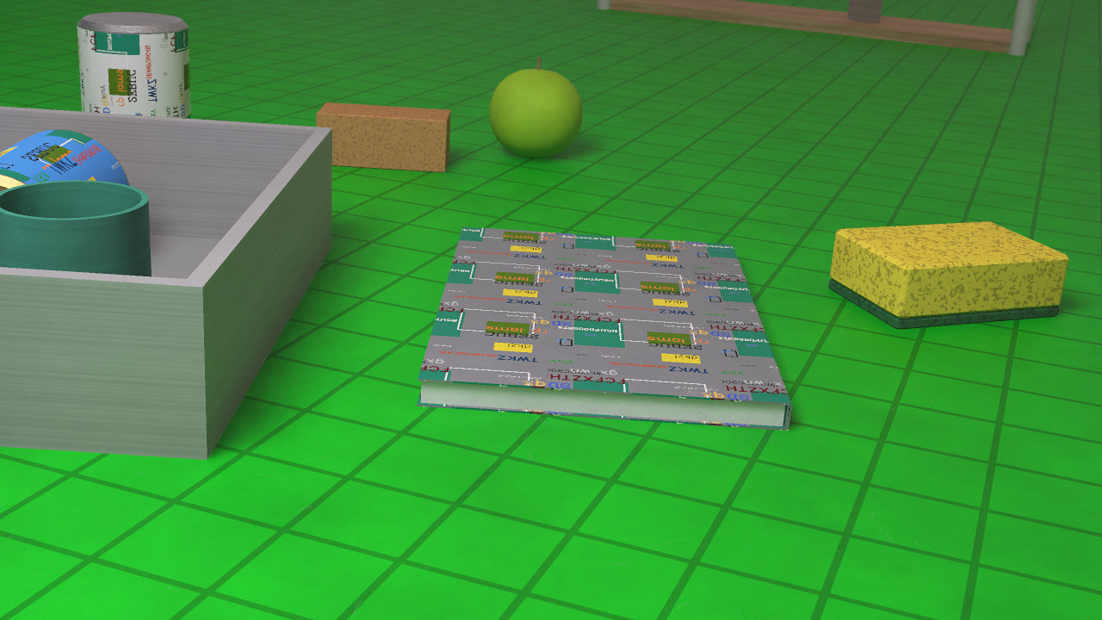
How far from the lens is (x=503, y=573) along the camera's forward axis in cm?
48.3

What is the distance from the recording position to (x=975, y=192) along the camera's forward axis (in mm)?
1078

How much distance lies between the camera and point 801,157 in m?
1.160

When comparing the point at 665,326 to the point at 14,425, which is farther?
the point at 665,326

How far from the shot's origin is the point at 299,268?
731 millimetres

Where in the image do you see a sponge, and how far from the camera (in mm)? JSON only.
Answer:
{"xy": [947, 274], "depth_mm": 754}

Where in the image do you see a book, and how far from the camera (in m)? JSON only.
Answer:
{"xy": [602, 331], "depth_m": 0.684}

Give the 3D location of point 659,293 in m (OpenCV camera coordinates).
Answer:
(0.060, -0.009, 0.747)

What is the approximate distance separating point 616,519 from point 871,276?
31.1 centimetres

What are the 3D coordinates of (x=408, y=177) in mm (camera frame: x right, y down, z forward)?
(-107, -99, 1009)

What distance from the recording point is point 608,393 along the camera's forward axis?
614mm

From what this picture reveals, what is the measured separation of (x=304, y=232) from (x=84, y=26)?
29.2cm

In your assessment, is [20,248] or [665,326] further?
[665,326]

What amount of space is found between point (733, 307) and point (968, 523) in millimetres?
220

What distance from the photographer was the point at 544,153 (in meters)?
1.078

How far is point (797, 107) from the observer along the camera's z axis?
4.529ft

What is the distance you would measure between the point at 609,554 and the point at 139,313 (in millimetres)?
207

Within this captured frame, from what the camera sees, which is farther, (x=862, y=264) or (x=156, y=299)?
(x=862, y=264)

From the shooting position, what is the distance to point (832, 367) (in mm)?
695
